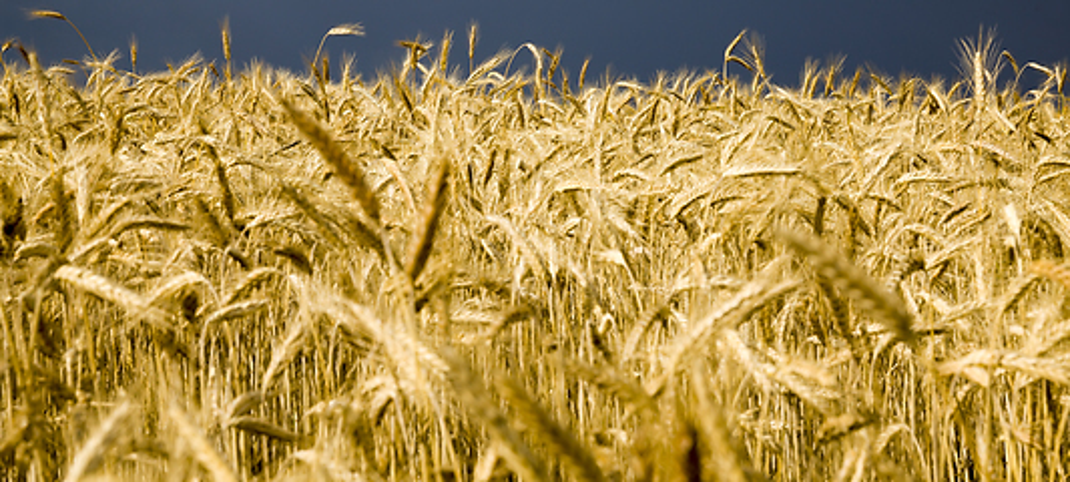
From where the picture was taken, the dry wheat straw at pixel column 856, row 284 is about 45.8 centimeters away.
